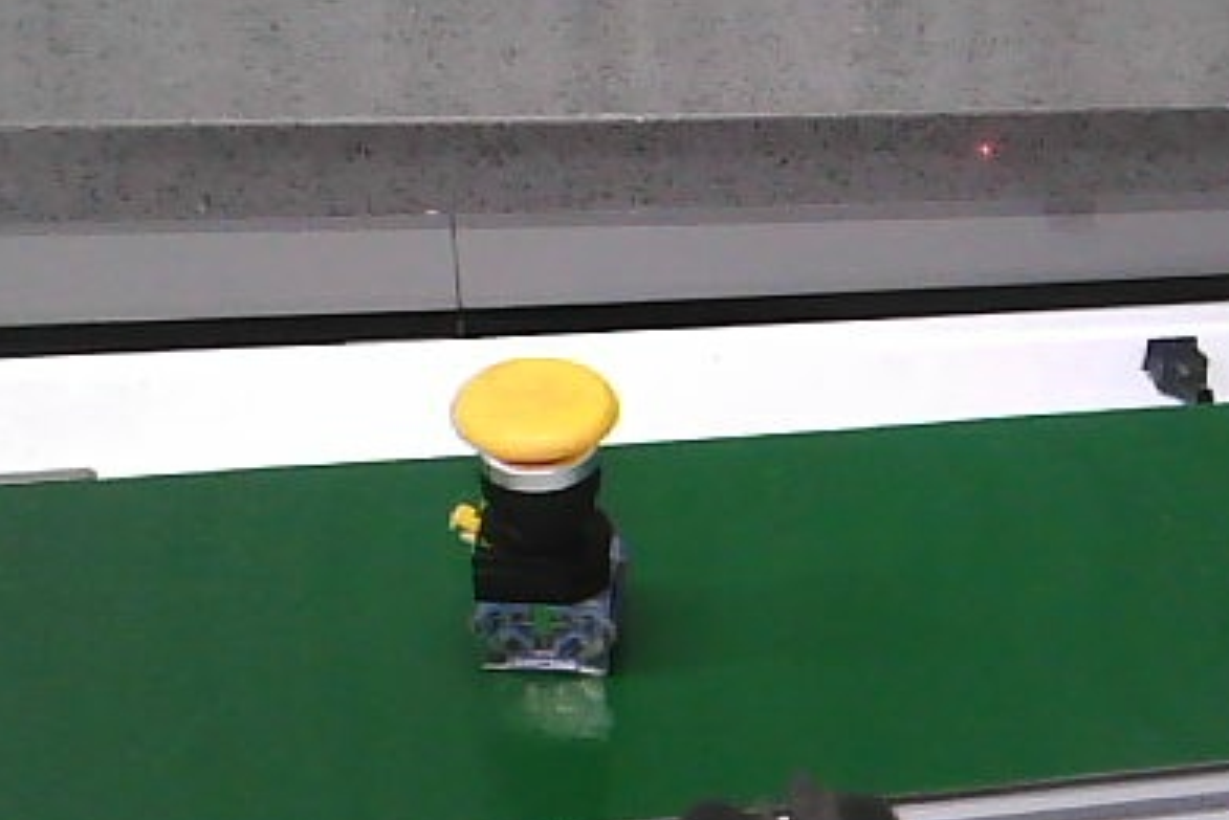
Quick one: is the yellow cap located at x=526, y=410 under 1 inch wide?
no
